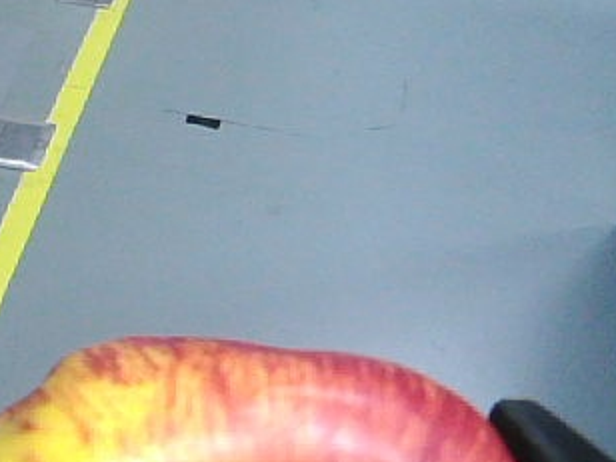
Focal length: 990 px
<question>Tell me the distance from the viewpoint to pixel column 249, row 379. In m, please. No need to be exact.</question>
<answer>0.10 m.</answer>
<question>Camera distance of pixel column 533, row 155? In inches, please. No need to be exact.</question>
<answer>69 in.</answer>
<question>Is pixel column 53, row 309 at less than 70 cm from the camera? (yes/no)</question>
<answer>No.</answer>
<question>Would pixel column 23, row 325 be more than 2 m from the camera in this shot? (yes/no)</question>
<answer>No.</answer>
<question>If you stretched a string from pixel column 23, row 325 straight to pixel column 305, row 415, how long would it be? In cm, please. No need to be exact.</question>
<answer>146 cm.</answer>
